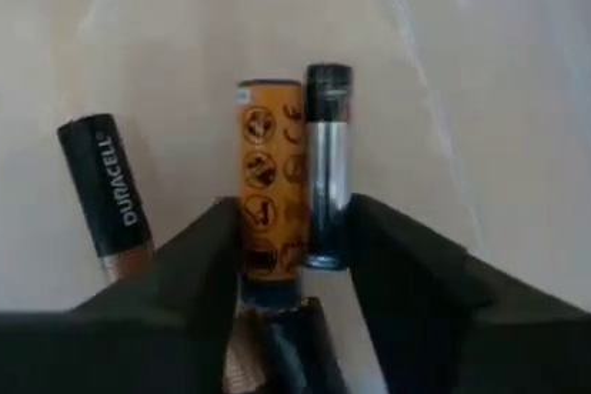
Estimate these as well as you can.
The silver-and-black battery at (327, 163) stays put; if you carried the black Duracell battery at (109, 194) there, would you move it right or left across the image? right
The black Duracell battery at (109, 194) stays where it is. Does the orange battery at (267, 193) need to be moved left or right to reach it? left
